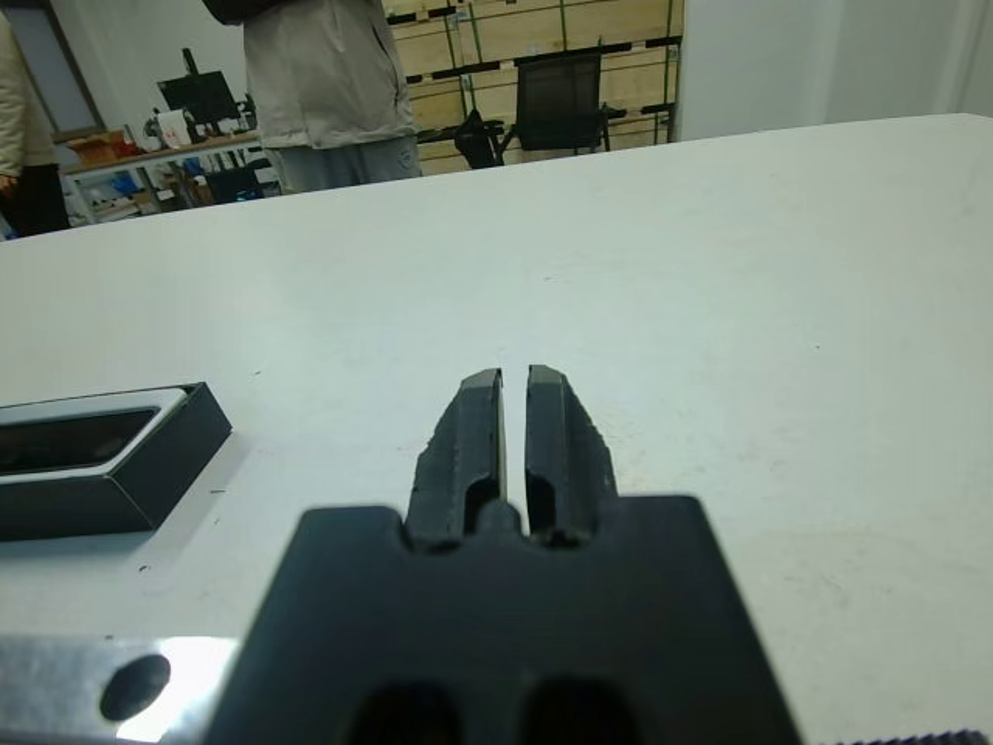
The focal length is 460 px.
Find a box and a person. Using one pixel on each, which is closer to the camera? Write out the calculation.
Box: at (110, 457), depth ≈ 13.2 cm
Person: at (318, 78), depth ≈ 113.2 cm
Compare the depths: 13.2 < 113.2
Answer: box
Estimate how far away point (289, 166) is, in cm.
126.1
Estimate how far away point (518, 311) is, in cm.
23.0
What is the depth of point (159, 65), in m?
3.31
